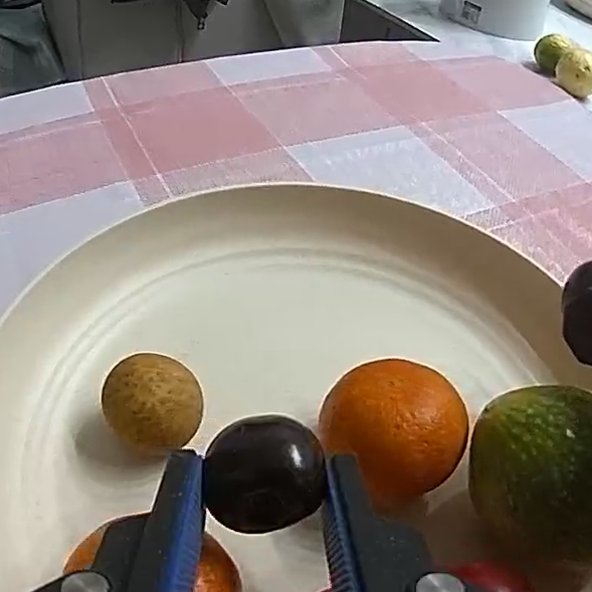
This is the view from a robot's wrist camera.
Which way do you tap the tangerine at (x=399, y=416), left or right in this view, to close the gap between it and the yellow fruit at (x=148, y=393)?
left

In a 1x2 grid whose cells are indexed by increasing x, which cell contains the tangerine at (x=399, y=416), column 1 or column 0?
column 1

